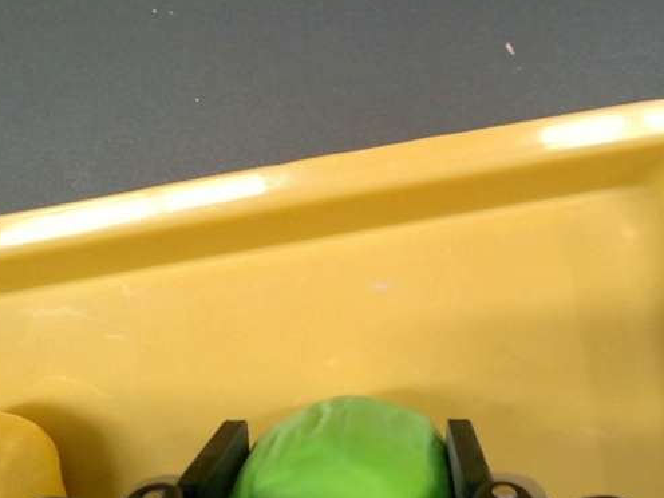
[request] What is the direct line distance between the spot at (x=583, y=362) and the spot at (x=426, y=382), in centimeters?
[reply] Looks like 5.9cm.
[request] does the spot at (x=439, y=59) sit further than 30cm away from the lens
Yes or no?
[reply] no
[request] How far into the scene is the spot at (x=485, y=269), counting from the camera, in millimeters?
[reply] Depth: 190mm.
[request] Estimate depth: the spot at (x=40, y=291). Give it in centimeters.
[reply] I'd estimate 20.5cm.
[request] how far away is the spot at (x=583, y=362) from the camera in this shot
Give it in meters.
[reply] It's about 0.185m away.
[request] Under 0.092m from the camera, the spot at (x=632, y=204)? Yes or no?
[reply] no
